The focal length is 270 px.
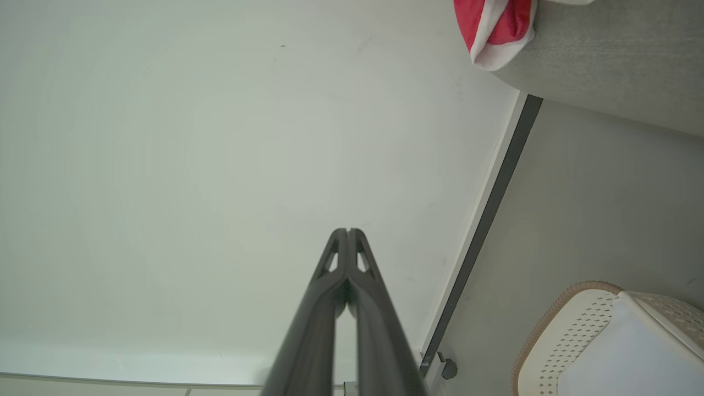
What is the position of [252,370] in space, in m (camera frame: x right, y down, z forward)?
(-0.394, 0.604, 1.060)

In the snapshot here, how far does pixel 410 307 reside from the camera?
94.7 cm

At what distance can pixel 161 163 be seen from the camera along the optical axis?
0.630 m

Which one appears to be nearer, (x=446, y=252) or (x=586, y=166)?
(x=586, y=166)

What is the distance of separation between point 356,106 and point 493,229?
52.5 cm

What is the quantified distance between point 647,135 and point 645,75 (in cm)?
37.6

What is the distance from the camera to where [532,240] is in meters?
0.631

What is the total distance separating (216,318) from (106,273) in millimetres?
353

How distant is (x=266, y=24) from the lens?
0.505 metres

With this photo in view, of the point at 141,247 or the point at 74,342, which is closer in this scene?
the point at 141,247

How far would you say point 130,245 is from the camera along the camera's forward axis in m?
0.739

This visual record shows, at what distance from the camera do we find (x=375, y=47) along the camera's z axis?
53.7cm

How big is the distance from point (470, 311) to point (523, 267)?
27.7 cm

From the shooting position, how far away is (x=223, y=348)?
3.295ft

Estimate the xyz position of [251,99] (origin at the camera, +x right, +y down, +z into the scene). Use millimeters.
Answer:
(-214, -257, 573)

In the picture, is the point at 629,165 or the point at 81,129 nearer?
the point at 629,165

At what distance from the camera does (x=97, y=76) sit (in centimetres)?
52.4
